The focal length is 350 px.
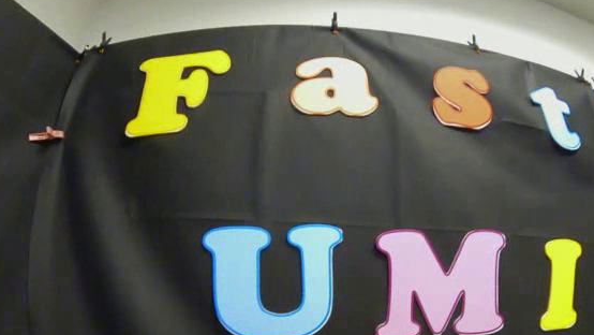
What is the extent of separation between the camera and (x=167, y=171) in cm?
83.4

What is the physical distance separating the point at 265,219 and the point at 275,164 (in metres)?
0.16

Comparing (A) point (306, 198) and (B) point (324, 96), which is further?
(B) point (324, 96)

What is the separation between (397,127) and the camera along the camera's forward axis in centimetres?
90.8

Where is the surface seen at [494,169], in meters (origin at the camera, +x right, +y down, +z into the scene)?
(0.539, -0.028, 0.840)

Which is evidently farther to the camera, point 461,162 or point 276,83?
point 276,83

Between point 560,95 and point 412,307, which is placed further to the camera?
point 560,95

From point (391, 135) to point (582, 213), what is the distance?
2.129 ft

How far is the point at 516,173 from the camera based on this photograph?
82.8cm

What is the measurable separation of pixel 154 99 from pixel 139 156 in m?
0.20

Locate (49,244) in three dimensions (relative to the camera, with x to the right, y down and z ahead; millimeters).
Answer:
(-667, 181, 731)

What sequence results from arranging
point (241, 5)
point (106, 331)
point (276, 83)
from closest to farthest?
point (106, 331)
point (276, 83)
point (241, 5)

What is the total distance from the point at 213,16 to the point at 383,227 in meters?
0.95

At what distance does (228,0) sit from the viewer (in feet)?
3.67

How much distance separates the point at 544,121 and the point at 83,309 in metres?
1.48

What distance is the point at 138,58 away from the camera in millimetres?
983

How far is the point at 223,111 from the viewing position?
2.973ft

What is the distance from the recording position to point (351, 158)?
87.0 cm

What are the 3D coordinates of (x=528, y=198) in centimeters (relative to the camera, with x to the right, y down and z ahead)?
(63.2, 5.0, 79.3)

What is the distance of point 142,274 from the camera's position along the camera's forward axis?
731 millimetres

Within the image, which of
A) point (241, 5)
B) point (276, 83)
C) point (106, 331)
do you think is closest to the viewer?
point (106, 331)

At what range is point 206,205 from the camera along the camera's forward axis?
80.4cm

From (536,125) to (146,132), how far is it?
1145 mm
